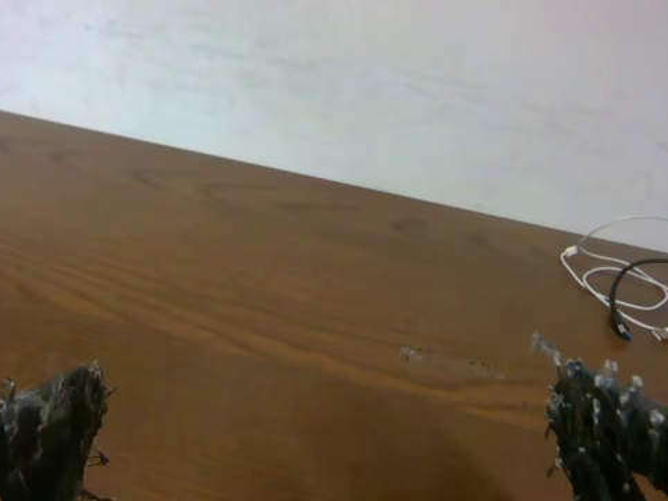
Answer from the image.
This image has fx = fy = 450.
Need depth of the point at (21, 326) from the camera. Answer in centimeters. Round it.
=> 32 cm.
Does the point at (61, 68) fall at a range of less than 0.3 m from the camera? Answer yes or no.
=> No.
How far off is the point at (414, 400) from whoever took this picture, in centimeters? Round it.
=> 32 cm.
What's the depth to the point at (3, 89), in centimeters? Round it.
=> 64 cm.
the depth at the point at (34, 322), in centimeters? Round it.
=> 32 cm.
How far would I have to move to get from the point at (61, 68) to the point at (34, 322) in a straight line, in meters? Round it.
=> 0.45 m.
